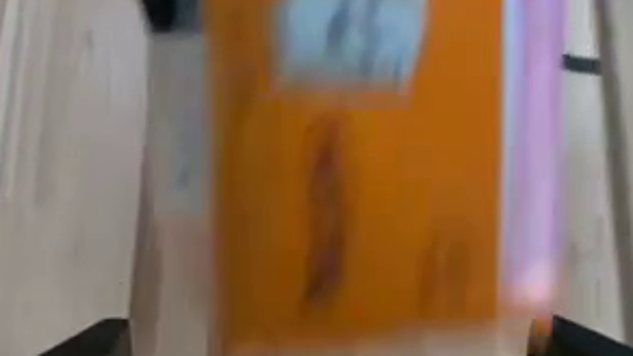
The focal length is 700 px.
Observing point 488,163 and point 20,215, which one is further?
point 20,215

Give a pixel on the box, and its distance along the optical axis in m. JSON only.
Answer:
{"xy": [356, 92], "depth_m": 0.069}

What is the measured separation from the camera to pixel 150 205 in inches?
15.71

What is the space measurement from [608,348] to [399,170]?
0.044 metres

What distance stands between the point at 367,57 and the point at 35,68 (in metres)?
0.382

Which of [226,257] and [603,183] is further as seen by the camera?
[603,183]

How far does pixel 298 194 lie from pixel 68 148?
35.7 centimetres

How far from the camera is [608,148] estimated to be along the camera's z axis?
12.78 inches

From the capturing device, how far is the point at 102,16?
0.428 m

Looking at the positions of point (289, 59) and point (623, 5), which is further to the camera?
point (623, 5)

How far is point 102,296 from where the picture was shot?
0.376 metres

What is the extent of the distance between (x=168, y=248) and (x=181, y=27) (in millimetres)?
281

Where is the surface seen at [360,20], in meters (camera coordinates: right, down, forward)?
(0.004, -0.015, 0.068)

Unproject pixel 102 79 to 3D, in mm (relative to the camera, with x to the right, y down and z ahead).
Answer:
(-128, -58, 416)

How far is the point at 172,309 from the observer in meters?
0.384

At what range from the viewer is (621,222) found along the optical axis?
12.23 inches

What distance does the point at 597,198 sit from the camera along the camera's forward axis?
0.484 meters

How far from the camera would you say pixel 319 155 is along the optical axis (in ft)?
0.227
